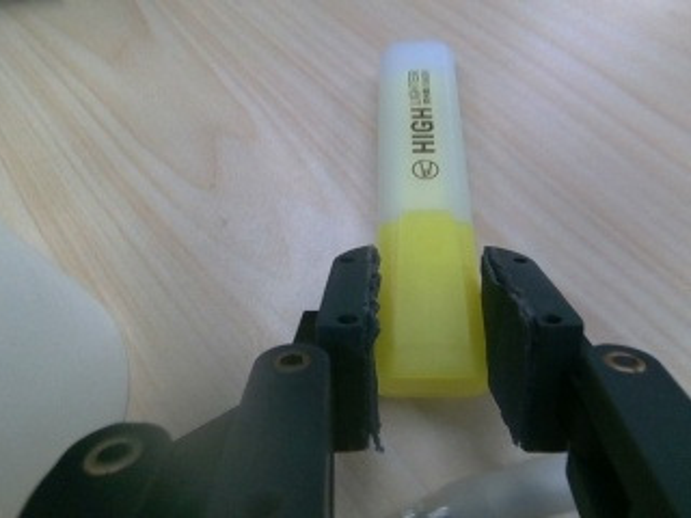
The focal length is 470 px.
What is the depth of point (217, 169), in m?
0.152
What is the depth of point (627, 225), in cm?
13.7
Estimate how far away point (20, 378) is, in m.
0.081
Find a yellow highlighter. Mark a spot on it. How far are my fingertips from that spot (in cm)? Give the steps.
Where the fingertips would meet: pixel (425, 285), depth ≈ 11.2 cm
Yellow highlighter: pixel (426, 216), depth ≈ 10.9 cm
Ahead = object depth − fingertip depth = 10.9 − 11.2 = -0.3 cm
Right of the fingertips ≈ 0.0 cm
Down from the fingertips ≈ -1.6 cm
Total distance = √(ahead² + right² + down²) = √((-0.3)² + 0.0² + (-1.6)²) = 1.6 cm
